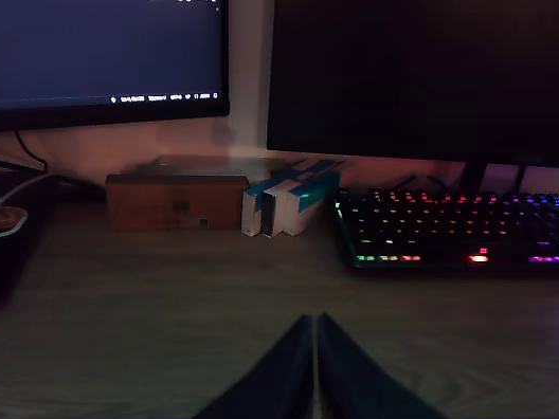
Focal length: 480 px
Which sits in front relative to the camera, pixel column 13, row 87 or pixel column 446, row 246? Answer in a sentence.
Checking pixel column 13, row 87 against pixel column 446, row 246, the one with less depth is pixel column 13, row 87.
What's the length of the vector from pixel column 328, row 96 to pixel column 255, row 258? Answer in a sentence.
The estimated distance from pixel column 255, row 258 to pixel column 328, row 96 is 18.0 cm.
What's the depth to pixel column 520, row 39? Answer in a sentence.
The depth at pixel column 520, row 39 is 45.6 cm.
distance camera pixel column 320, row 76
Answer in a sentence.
From the viewpoint of this photo, pixel column 320, row 76 is 46.9 cm away.
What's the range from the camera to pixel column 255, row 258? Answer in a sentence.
The distance between the camera and pixel column 255, row 258 comes out to 49.4 cm.
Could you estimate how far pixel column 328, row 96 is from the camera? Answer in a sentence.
In this image, the depth of pixel column 328, row 96 is roughly 47.8 cm.
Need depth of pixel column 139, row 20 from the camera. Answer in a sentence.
In this image, the depth of pixel column 139, row 20 is roughly 44.2 cm.
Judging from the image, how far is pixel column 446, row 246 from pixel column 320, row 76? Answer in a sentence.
The real-world distance between pixel column 446, row 246 and pixel column 320, row 76 is approximately 21.0 cm.
